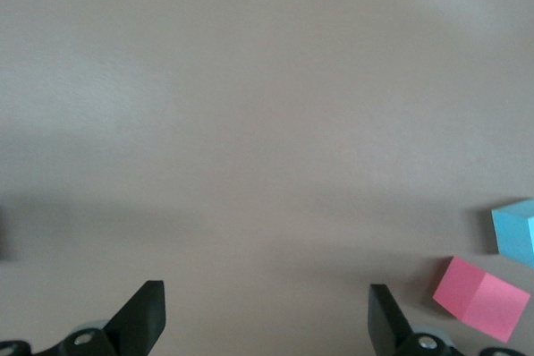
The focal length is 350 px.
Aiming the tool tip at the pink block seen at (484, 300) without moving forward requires 9 inches to the right and 4 inches down.
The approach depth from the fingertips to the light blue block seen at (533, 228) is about 8 inches.
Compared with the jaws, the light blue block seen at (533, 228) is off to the right.
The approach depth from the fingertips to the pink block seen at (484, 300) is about 8 inches.
